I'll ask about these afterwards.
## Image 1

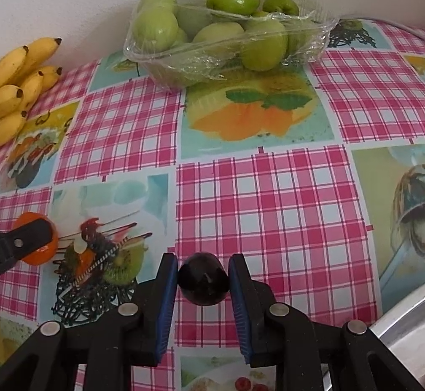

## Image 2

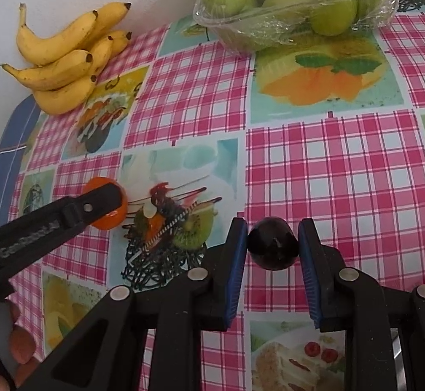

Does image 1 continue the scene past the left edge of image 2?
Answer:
no
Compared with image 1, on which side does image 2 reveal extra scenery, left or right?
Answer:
left
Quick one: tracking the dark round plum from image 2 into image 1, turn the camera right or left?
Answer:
left
